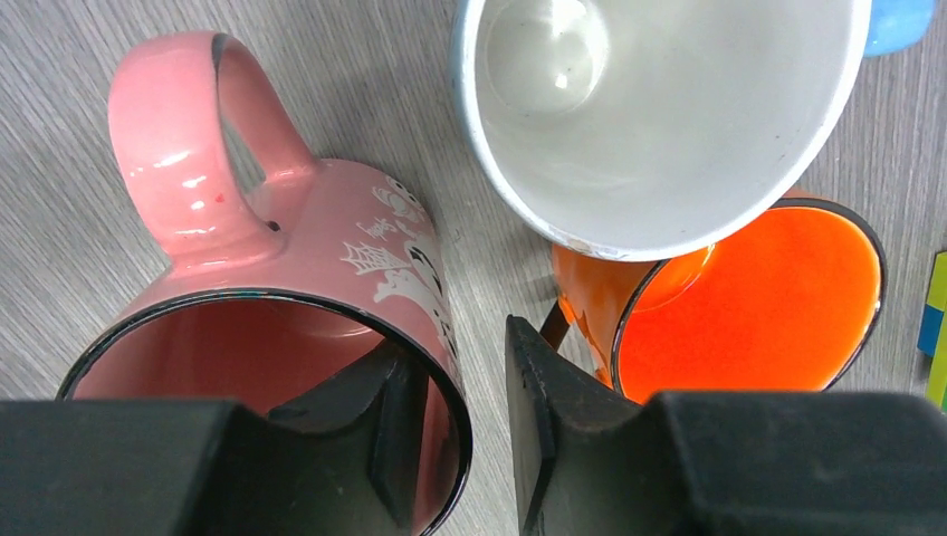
- Figure out whether the pink mug at <300, 279> lies left or right of the hand. Reply in plain English.
- The pink mug at <300, 279>? left.
